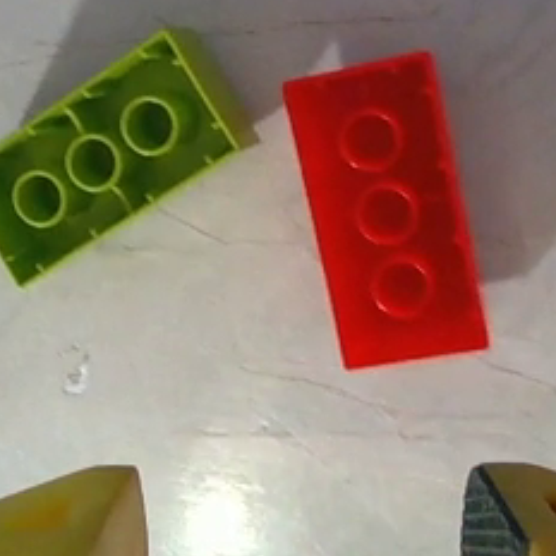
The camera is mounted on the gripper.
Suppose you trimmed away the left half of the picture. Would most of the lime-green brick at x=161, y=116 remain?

no

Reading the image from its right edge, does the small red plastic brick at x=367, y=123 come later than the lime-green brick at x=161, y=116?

no

